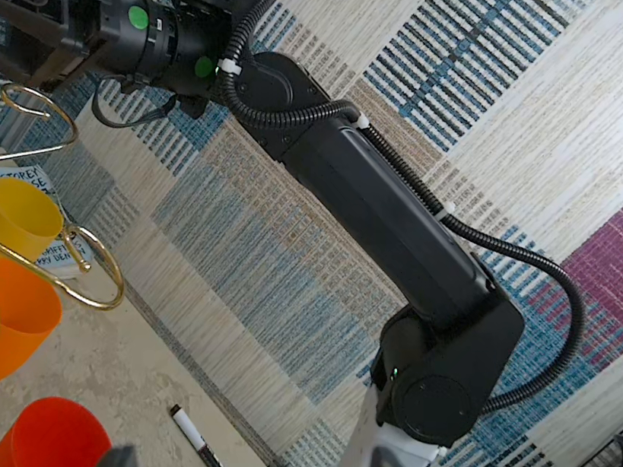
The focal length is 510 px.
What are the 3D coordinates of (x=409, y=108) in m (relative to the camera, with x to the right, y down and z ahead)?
(0.135, -0.171, 0.738)

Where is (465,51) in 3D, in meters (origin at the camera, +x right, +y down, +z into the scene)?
(0.205, -0.237, 0.710)

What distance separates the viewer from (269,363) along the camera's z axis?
850mm

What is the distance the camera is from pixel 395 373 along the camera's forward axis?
16.92 inches

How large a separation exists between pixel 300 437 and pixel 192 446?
0.20 meters

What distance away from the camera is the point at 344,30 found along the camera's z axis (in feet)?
2.42

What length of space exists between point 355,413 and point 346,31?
54.3 cm

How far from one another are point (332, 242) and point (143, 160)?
34.6cm

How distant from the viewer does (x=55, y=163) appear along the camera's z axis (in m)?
0.87

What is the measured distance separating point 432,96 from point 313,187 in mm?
412

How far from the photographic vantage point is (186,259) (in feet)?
2.80

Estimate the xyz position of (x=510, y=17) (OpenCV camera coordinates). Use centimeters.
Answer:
(25.8, -27.2, 69.1)

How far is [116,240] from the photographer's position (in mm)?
875

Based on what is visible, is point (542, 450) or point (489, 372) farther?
point (542, 450)

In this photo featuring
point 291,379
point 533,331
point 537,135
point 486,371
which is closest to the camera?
point 486,371

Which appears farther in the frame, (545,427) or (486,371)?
(545,427)

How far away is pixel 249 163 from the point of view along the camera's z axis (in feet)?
2.64

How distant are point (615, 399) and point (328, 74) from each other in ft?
1.87

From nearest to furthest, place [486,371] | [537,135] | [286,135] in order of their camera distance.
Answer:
[286,135], [486,371], [537,135]

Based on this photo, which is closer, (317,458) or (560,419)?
(560,419)

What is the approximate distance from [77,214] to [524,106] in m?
0.74

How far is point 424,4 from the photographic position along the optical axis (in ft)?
2.33

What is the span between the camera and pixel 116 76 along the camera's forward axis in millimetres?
329
